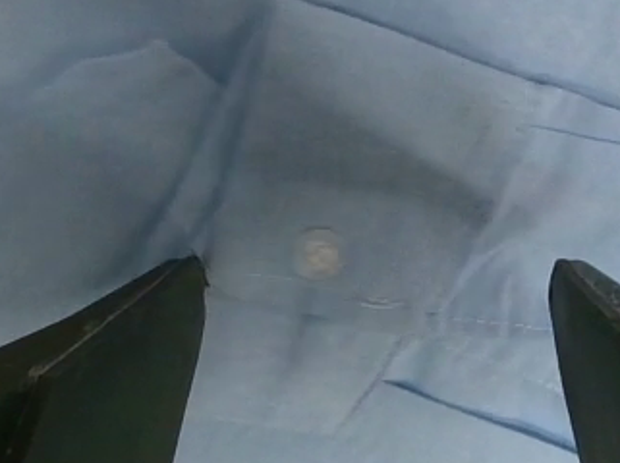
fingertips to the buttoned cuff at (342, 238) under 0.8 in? yes
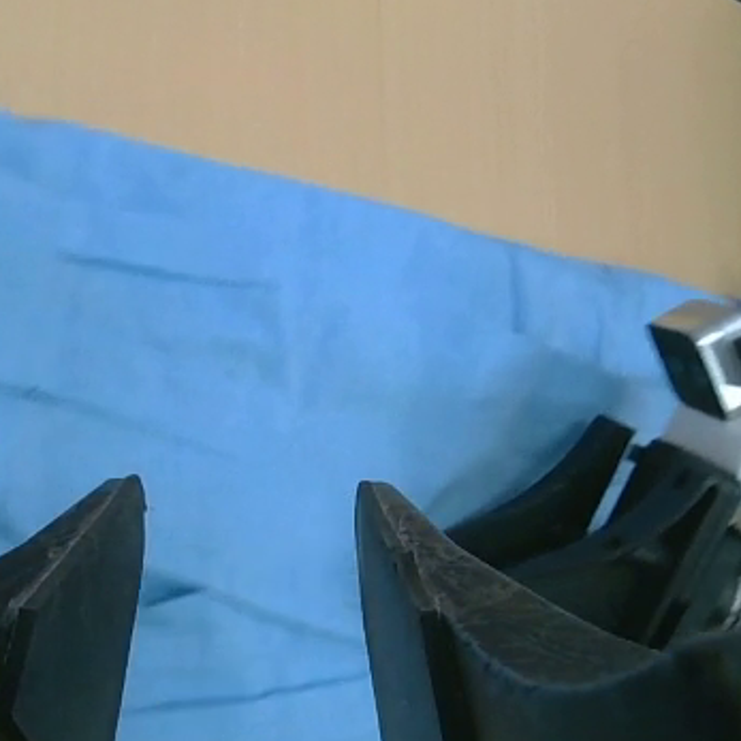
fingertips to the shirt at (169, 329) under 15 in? yes
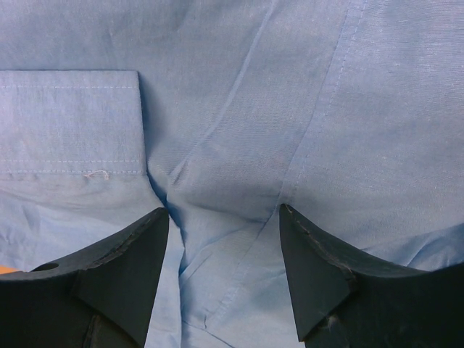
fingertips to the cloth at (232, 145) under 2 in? yes
